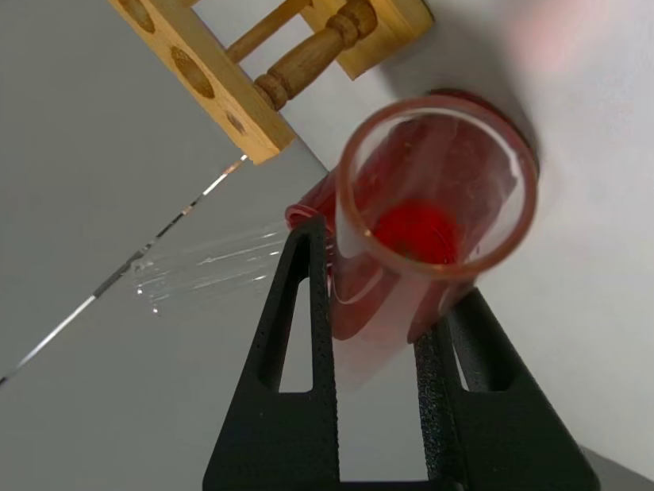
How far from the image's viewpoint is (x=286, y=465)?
2.73 inches

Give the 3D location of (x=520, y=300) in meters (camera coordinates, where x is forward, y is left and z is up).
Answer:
(0.343, -0.130, -0.037)

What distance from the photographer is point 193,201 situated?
1.276 ft

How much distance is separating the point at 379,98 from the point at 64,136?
0.224m

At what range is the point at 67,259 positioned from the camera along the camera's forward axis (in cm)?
36.2

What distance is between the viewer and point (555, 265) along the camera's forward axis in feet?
0.916

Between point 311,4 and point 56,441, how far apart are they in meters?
0.343

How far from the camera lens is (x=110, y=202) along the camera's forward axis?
0.368m

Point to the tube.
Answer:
(436, 185)

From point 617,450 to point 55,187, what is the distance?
1.577 ft

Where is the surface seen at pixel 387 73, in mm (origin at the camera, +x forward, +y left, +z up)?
(261, -31, 87)

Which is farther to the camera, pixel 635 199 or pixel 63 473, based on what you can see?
pixel 63 473

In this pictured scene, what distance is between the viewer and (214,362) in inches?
15.89

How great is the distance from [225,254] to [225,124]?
0.688 ft

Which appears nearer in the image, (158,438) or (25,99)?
(25,99)

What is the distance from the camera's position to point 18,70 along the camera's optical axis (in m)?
0.342

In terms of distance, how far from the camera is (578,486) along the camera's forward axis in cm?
6.6

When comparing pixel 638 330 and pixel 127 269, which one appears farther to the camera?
pixel 127 269
